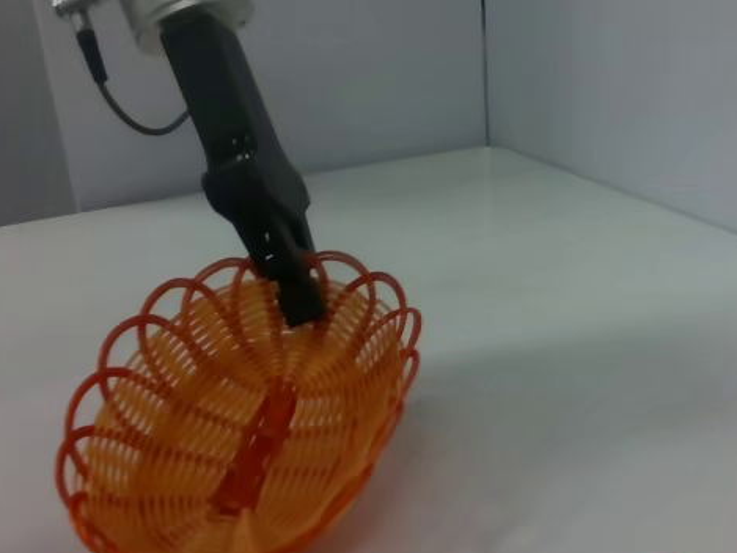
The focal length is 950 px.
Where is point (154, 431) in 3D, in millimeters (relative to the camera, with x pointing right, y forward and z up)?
(-86, 396, -63)

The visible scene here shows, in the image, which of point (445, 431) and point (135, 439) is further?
point (445, 431)

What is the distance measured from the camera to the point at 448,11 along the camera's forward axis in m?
0.91

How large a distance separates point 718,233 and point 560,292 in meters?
0.16

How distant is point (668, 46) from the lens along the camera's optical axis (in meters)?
0.68

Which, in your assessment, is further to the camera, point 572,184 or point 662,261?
point 572,184

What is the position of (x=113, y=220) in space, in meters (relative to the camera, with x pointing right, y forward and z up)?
(-0.209, 0.804, 0.046)

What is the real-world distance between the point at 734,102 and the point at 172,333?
16.55 inches

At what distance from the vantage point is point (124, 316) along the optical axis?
60.1cm

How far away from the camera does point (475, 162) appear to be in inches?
35.61

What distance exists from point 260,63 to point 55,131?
0.19 metres

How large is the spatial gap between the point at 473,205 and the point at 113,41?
331 millimetres

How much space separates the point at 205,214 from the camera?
31.50 inches

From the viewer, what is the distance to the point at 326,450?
38.9 cm

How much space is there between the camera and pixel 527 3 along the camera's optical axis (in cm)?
84.5

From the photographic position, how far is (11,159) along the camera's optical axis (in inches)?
35.28

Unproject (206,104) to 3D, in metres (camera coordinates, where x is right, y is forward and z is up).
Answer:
(-0.066, 0.393, 0.070)

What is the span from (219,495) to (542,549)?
12.5 centimetres

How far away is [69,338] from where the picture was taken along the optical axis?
0.57 meters

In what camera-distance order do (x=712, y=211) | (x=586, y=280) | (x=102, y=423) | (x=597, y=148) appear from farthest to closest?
(x=597, y=148) → (x=712, y=211) → (x=586, y=280) → (x=102, y=423)

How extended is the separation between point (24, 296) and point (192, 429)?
294 mm

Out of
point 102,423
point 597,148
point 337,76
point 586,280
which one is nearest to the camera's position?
point 102,423

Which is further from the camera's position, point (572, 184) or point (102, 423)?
point (572, 184)
